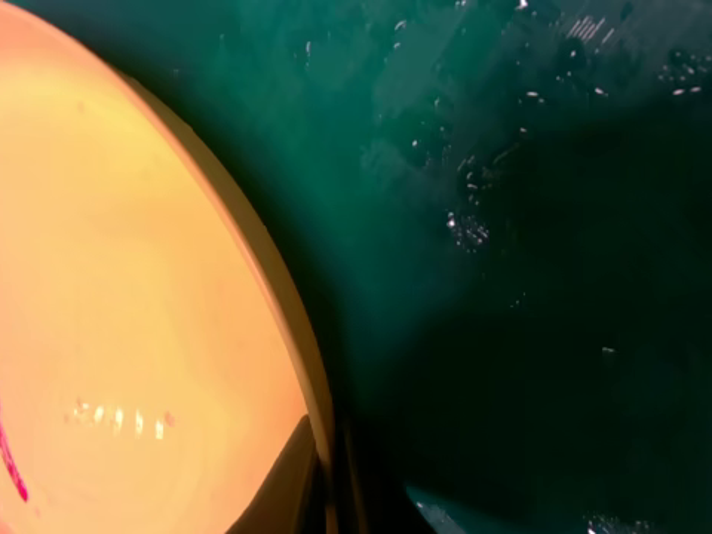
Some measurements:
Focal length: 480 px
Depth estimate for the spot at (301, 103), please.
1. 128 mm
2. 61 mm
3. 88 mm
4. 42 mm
3
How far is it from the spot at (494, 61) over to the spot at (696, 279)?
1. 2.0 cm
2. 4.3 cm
2
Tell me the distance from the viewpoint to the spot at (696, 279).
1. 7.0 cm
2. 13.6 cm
1
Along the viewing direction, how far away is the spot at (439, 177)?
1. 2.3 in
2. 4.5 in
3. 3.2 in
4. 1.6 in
3
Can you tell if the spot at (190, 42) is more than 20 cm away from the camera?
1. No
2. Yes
1
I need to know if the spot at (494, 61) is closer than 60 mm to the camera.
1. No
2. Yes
1
